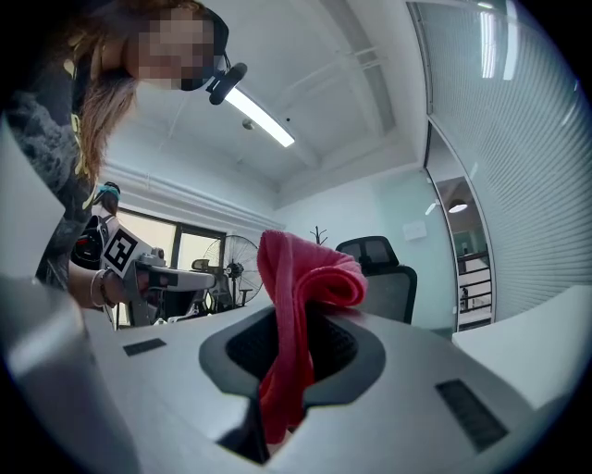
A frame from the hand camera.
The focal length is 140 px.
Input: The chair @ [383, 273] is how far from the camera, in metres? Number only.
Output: 0.651
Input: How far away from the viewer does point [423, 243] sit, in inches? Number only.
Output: 57.8
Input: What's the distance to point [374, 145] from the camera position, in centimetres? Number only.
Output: 220.3
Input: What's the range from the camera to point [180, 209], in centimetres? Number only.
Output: 190.3
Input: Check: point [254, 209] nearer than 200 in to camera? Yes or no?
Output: yes
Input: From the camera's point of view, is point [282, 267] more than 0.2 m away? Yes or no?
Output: no
